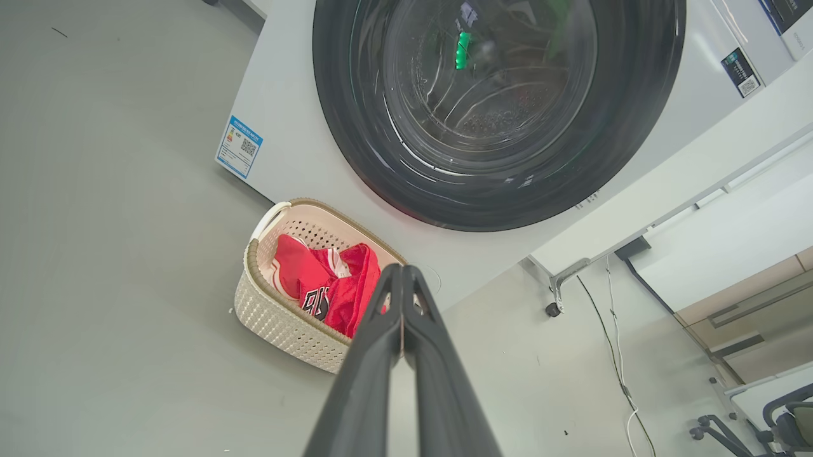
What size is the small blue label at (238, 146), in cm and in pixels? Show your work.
True span: about 7.1 cm
Edge pixels: (222, 139), (256, 155)
Span in the image = sqrt((256 - 222)^2 + (155 - 139)^2) = 38 px
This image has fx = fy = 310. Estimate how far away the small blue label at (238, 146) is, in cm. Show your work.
Depth = focal length * true span / span in the image = 310 * 7.1 / 38 = 57.9 cm
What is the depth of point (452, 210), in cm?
53.7
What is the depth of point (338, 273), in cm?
56.7
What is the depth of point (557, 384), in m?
1.026
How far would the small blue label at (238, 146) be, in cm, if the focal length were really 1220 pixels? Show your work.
Depth = focal length * true span / span in the image = 1220 * 7.1 / 38 = 227.9 cm
